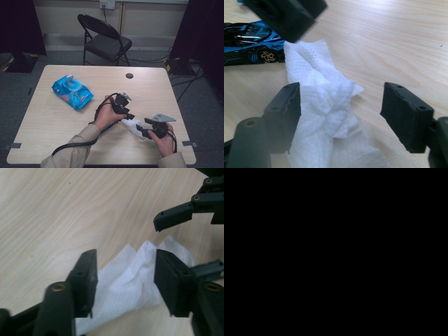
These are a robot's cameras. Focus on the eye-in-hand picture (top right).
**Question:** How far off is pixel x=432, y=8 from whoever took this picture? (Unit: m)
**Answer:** 0.230 metres

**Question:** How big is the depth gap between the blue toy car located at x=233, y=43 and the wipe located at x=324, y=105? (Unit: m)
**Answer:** 0.060 metres

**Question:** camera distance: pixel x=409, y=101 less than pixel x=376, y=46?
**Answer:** yes

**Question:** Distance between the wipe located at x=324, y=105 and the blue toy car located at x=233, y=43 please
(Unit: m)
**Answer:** 0.147 metres

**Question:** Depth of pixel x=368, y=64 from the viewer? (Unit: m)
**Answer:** 0.173 metres

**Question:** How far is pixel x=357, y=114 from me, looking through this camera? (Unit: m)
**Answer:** 0.138 metres

